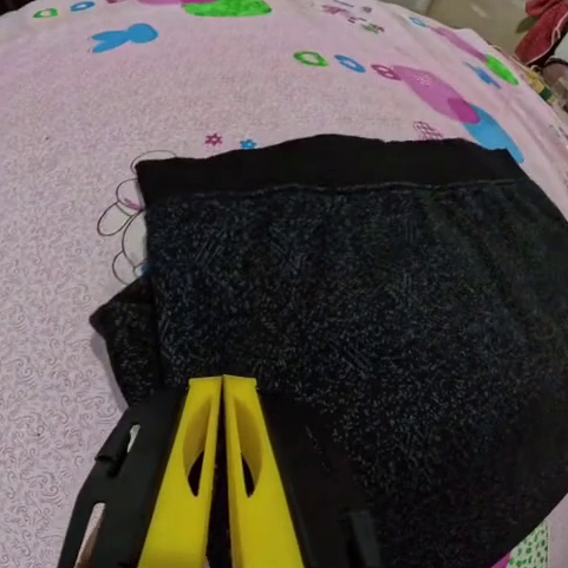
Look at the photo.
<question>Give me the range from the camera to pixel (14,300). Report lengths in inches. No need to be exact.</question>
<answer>around 7in</answer>
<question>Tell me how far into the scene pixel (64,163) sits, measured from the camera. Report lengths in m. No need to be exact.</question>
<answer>around 0.25m</answer>
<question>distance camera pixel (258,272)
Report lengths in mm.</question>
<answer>around 209mm</answer>
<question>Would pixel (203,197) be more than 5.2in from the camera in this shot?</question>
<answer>yes</answer>
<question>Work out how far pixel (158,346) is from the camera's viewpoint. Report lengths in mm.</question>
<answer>around 170mm</answer>
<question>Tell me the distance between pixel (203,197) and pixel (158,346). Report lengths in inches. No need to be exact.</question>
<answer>around 4in</answer>
